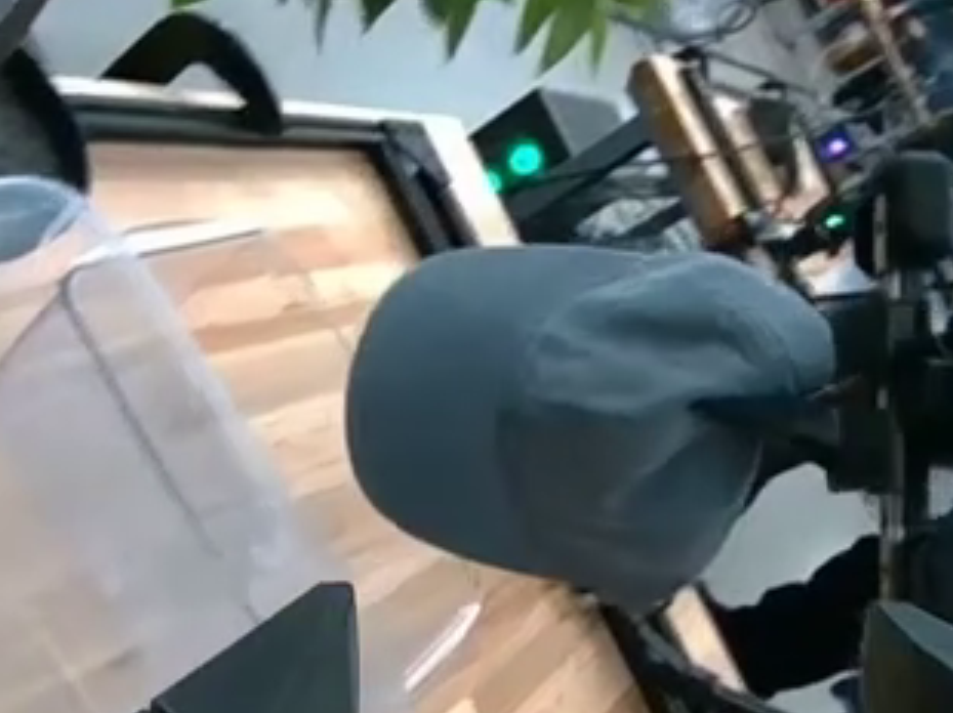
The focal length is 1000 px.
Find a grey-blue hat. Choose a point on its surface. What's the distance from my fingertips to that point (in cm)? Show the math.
Where the fingertips would meet: at (667, 652), depth ≈ 11.0 cm
Grey-blue hat: at (585, 413), depth ≈ 38.4 cm
Ahead = object depth − fingertip depth = 38.4 − 11.0 = 27.4 cm
Right of the fingertips ≈ -0.6 cm
Down from the fingertips ≈ -4.4 cm
Distance = √(ahead² + right² + down²) = √(27.4² + (-0.6)² + (-4.4)²) = 27.8 cm
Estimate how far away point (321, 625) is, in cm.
9.2
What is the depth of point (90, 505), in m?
0.43
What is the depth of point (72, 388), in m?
0.41
